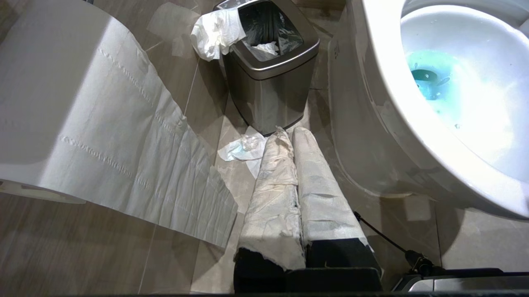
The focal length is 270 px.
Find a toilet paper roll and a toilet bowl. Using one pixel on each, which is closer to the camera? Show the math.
Toilet paper roll: pixel (100, 143), depth ≈ 16.1 cm
Toilet bowl: pixel (428, 56), depth ≈ 58.3 cm
Comparison: 16.1 < 58.3
Closer to the camera: toilet paper roll
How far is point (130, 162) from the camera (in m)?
0.193
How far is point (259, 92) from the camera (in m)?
0.613
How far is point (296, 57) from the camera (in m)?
0.547
